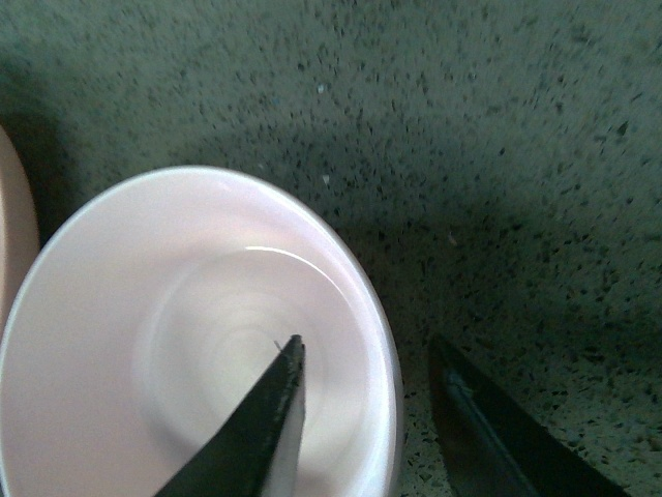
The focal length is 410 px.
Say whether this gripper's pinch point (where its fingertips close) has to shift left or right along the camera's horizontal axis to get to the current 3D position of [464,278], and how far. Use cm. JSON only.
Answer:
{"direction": "right", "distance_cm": 3.2}

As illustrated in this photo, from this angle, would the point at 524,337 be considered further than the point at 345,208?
No

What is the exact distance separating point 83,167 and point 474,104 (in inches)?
6.23

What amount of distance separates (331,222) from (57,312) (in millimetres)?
89

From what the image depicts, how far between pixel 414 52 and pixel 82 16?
16.0 cm

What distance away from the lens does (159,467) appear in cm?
13.8

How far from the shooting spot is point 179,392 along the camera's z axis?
0.14 m

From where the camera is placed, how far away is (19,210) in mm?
157

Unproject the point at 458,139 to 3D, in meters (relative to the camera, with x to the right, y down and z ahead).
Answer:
(0.040, -0.036, 0.129)

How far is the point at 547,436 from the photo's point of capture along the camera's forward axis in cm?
6.7

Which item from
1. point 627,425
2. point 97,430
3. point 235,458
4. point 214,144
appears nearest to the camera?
point 235,458

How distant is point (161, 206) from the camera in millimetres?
116

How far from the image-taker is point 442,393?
0.288 ft

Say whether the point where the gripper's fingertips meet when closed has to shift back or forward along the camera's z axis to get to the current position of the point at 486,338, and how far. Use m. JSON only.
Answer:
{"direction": "forward", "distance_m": 0.018}

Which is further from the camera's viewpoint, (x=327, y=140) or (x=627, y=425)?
(x=327, y=140)

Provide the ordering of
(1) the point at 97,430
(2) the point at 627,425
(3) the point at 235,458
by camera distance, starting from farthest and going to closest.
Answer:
(1) the point at 97,430 > (2) the point at 627,425 > (3) the point at 235,458

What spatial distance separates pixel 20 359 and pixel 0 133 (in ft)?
0.33

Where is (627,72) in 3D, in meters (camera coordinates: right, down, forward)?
(0.085, -0.052, 0.117)

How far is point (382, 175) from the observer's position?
135 mm

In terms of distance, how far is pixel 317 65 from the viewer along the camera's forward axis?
14.9 cm

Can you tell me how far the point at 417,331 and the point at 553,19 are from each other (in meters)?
0.10

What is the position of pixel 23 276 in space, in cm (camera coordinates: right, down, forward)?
(-11.8, 0.9, 15.7)

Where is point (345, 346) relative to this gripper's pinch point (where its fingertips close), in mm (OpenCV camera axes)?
(-3, 6, 28)

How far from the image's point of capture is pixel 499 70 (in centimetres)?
12.9

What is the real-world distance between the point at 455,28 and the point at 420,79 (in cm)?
2.0

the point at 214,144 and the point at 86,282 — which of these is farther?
the point at 214,144

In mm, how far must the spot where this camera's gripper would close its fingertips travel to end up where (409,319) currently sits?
30
